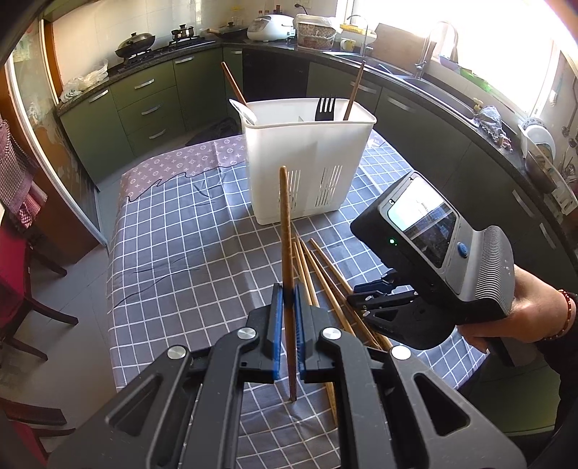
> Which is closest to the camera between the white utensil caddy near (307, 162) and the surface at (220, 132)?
Pretty sure it's the white utensil caddy near (307, 162).
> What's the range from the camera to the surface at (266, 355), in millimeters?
Estimated at 72 millimeters.
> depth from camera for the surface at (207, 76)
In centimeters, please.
Around 129.3 centimeters.
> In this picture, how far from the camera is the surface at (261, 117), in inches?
The surface at (261, 117) sits about 8.9 inches away.
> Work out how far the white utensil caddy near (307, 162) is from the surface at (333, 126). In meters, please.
~0.052 meters
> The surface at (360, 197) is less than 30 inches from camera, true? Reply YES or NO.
YES
